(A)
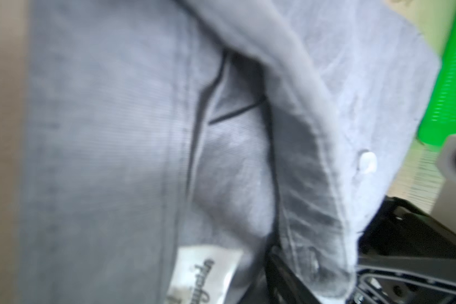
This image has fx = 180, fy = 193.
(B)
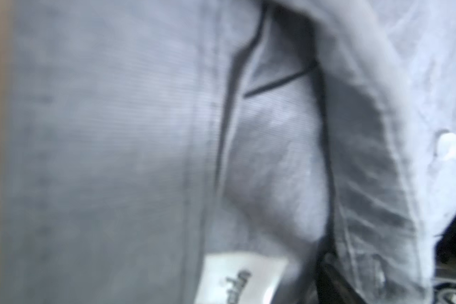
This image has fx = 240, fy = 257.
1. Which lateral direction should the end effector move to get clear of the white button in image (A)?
left
